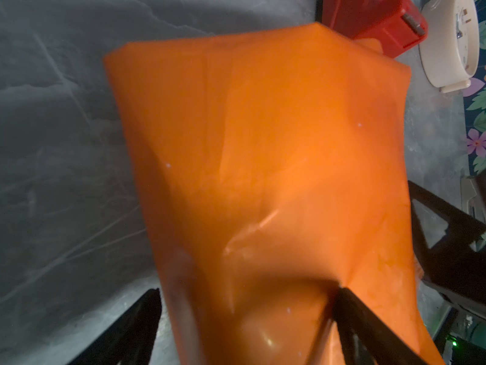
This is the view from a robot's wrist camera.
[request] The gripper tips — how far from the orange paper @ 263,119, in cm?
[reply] 7.6 centimeters.
